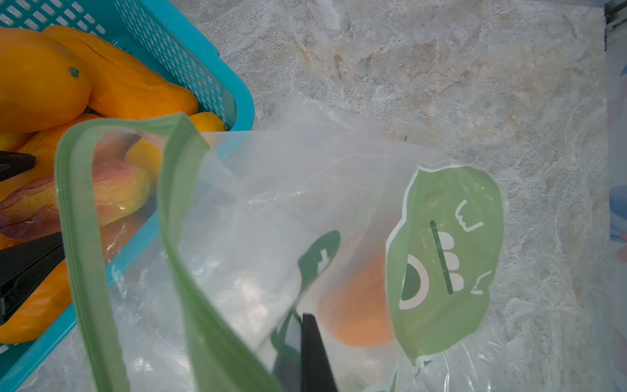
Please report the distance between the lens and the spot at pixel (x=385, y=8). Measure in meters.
0.336 m.
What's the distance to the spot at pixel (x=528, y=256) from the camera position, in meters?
0.339 m.
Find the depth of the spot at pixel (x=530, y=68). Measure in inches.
14.0 in.
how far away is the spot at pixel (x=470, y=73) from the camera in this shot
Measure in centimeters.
34.4 cm.
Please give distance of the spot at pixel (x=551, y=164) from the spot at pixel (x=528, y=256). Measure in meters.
0.123 m.
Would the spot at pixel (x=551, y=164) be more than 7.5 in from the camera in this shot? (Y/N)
Y.
